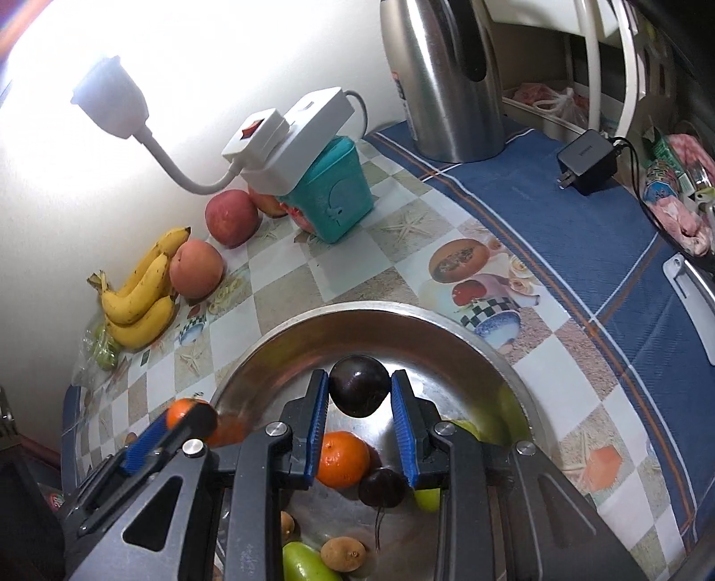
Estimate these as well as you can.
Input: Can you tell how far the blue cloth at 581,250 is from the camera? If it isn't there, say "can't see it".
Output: 17.1 centimeters
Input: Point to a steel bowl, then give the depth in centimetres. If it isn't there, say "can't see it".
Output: 498,360, 13.3 centimeters
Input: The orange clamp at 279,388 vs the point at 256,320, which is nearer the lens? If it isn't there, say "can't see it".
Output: can't see it
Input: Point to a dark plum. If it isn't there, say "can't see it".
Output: 359,391
